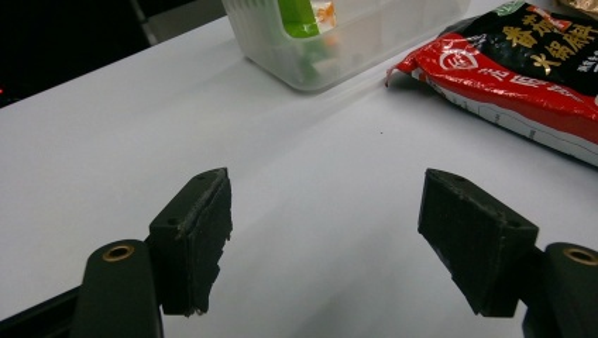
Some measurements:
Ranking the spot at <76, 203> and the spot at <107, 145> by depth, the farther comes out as the spot at <107, 145>.
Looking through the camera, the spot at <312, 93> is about 10.2 inches away.
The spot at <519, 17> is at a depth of 9.1 inches.
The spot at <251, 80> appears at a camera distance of 11.3 inches.
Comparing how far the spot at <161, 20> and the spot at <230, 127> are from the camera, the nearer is the spot at <230, 127>.
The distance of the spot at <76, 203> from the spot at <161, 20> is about 61.3 inches.
